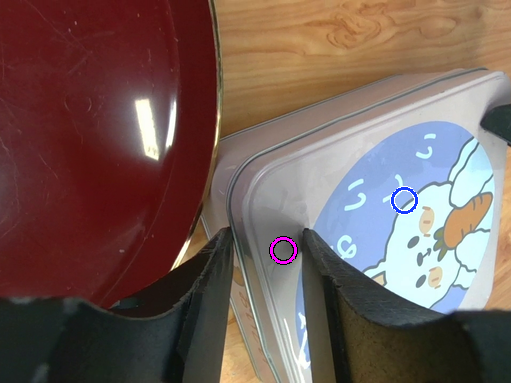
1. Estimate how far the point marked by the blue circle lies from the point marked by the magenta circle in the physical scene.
7.6 centimeters
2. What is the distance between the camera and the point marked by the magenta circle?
14.5 centimeters
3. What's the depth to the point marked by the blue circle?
17.7 centimeters
